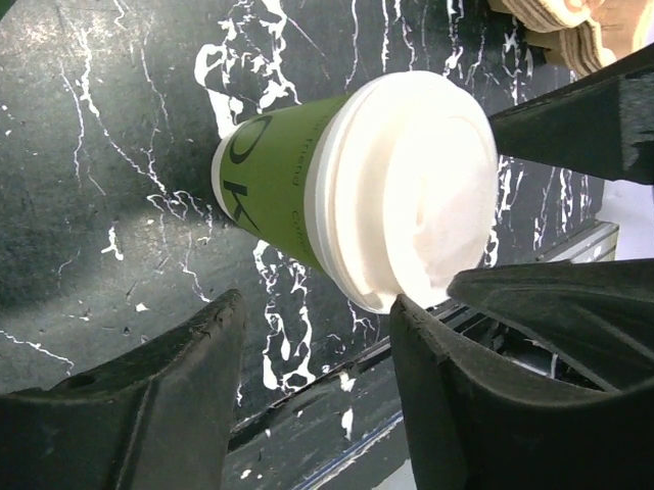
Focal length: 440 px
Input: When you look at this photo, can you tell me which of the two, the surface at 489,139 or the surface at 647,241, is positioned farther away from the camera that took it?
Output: surface at 647,241
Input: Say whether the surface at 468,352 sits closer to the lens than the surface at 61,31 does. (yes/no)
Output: yes
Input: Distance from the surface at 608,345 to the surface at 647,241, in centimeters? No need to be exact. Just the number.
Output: 60
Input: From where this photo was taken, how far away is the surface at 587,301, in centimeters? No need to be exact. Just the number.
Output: 13
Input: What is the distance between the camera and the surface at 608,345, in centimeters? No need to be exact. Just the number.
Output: 14
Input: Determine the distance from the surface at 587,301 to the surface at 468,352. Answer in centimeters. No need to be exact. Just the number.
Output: 6
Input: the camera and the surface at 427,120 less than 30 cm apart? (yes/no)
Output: yes
